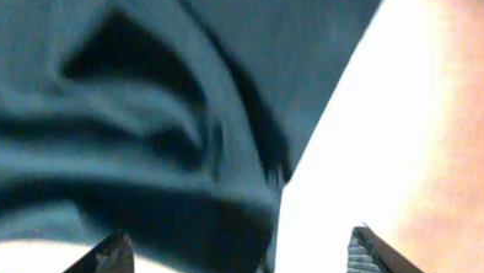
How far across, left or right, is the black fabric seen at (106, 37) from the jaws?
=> That's 5.7 centimeters left.
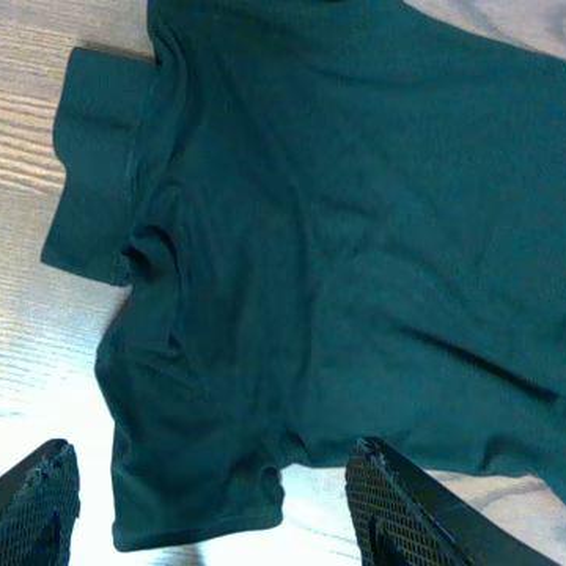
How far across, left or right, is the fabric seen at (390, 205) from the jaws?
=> That's 15.9 centimeters right.
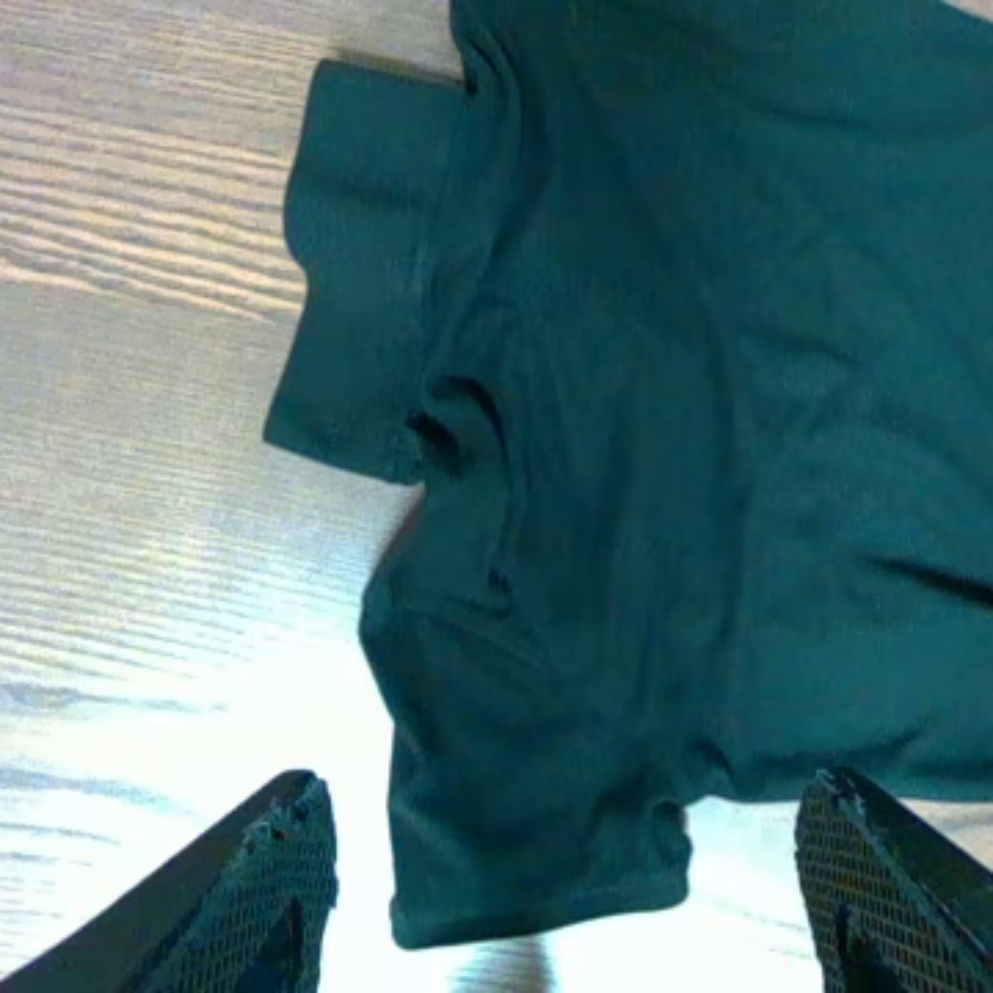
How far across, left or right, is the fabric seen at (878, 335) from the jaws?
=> That's 15.8 centimeters right.
